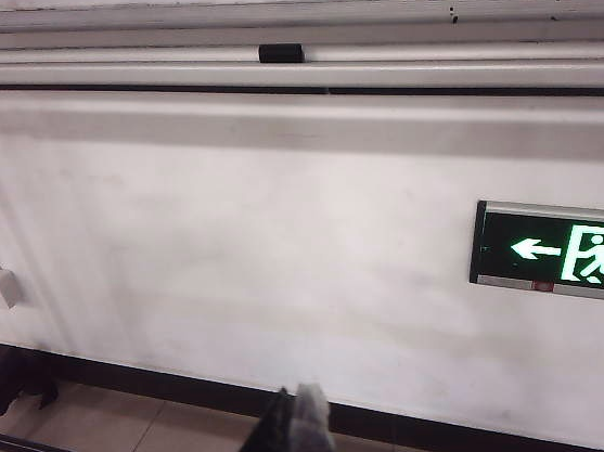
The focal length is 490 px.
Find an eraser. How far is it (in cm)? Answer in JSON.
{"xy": [282, 53], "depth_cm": 38.6}
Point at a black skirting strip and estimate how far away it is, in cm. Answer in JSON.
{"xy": [437, 427], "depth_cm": 112.4}
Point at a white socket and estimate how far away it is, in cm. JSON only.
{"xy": [1, 289], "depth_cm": 119.7}
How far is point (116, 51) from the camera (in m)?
0.441
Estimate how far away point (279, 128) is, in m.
0.814
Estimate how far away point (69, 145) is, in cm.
94.5
